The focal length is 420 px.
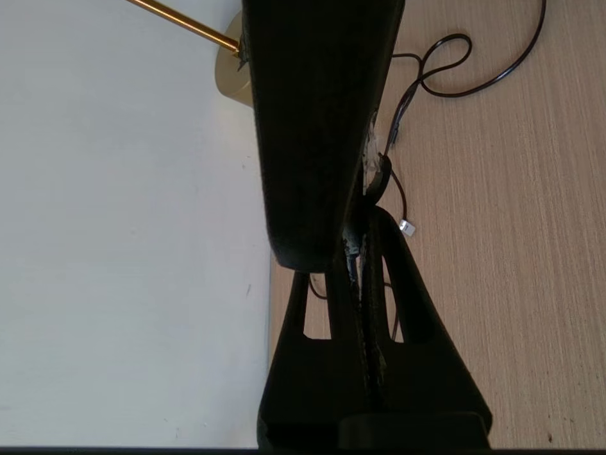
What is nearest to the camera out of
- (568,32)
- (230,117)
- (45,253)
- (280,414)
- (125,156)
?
(280,414)

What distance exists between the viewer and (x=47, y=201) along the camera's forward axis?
0.405m

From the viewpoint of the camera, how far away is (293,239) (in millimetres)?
79

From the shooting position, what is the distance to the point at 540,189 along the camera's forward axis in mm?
328

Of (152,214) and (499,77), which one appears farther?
(152,214)

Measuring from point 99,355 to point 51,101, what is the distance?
10.21 inches

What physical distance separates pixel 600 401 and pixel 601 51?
0.841ft

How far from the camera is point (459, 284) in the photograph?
1.198ft

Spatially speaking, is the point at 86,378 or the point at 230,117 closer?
the point at 86,378

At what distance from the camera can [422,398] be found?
7.0 cm

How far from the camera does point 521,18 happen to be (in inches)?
14.48

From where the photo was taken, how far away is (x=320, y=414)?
2.67 inches

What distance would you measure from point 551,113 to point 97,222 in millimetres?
433

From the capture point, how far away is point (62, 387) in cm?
38.2

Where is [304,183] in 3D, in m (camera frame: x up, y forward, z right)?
(0.007, 0.068, 0.000)

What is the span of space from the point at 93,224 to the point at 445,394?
43.2cm

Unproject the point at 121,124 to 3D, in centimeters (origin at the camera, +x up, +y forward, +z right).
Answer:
(11.4, 46.9, -20.3)

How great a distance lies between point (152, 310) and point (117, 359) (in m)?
0.059

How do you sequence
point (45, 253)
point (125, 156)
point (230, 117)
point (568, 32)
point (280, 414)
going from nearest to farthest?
point (280, 414) < point (568, 32) < point (45, 253) < point (125, 156) < point (230, 117)

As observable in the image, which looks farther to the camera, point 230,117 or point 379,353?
point 230,117

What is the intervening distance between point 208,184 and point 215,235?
0.215ft

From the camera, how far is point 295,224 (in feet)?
0.248

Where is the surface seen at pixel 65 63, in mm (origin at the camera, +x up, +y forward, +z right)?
(173, 443, -250)
